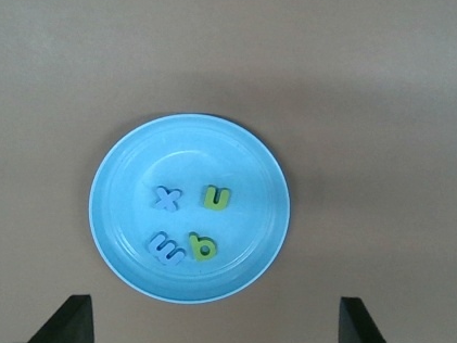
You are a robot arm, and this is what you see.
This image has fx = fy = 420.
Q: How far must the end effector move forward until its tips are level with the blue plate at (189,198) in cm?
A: 27.5
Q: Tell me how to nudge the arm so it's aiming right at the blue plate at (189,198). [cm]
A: left 4.5, then up 0.1
